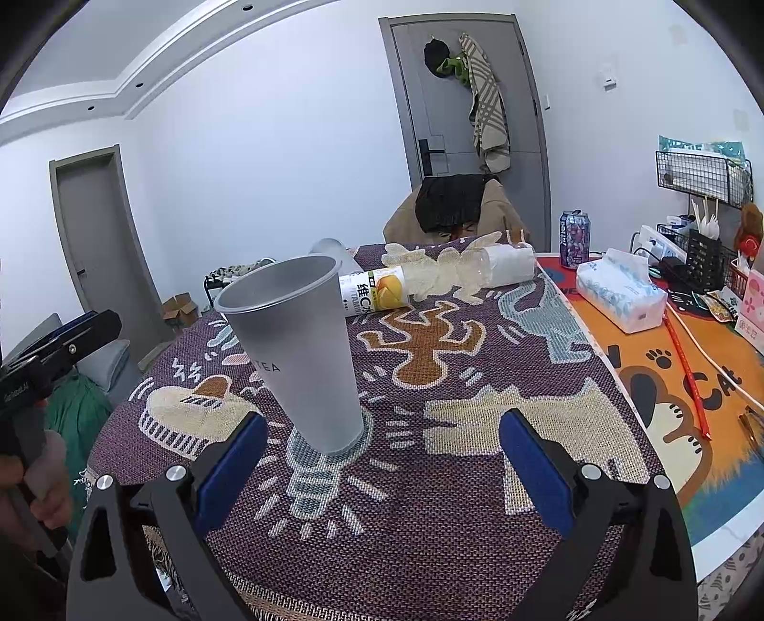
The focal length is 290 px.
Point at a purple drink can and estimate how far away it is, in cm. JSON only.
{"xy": [574, 223], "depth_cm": 43.8}
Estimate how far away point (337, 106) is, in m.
1.444
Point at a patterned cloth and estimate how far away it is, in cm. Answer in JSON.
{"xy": [420, 522], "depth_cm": 16.6}
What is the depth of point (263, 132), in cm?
156.2
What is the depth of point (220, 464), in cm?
6.9
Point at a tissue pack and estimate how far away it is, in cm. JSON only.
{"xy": [616, 285], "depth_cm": 30.3}
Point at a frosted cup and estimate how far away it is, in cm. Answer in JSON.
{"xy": [285, 313], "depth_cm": 15.0}
